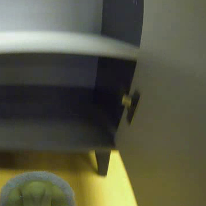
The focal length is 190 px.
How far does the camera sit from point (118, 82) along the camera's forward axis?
1.185 ft

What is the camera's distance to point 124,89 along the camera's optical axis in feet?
1.08

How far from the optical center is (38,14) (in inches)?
17.39

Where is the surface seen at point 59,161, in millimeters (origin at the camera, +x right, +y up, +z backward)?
(-96, -152, -400)

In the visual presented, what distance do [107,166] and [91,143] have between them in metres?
0.10

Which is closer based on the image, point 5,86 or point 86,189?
point 86,189

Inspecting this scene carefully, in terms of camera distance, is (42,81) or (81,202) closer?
(81,202)

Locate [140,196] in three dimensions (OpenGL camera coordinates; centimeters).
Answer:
(6.2, -13.9, -22.8)

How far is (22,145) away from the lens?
286mm

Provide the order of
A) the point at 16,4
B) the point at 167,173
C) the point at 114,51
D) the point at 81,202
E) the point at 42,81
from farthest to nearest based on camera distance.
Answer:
the point at 42,81, the point at 16,4, the point at 81,202, the point at 114,51, the point at 167,173

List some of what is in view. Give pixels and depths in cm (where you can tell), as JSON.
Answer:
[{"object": "small brass knob", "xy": [126, 100], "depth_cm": 29.8}, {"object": "pale green mug", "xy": [38, 200]}]

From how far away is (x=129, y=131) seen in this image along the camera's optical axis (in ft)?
0.97

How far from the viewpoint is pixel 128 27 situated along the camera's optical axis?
32.7 centimetres

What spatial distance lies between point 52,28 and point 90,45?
291 millimetres

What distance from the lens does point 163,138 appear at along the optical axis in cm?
21.3

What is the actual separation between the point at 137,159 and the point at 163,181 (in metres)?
0.07

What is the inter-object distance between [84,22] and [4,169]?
48.2 centimetres

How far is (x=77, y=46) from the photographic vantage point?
24.3 cm
